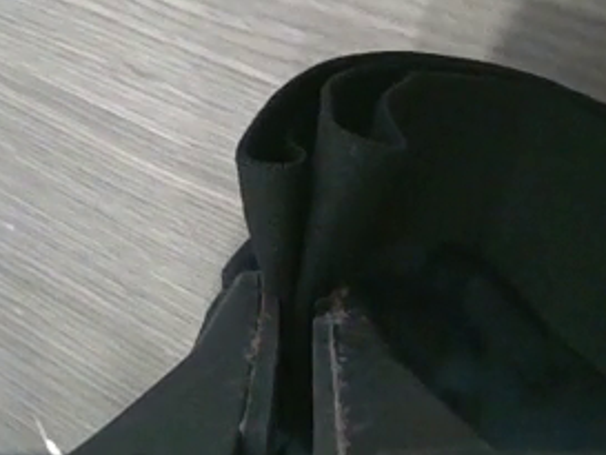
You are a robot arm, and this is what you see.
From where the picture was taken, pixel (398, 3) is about 20.2 cm away.
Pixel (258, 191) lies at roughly 13.1 cm from the camera.
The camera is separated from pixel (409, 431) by 8.7 cm.
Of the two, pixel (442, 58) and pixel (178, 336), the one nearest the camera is pixel (442, 58).
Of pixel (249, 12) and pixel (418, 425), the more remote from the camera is pixel (249, 12).
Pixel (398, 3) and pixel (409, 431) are 13.3 cm apart.
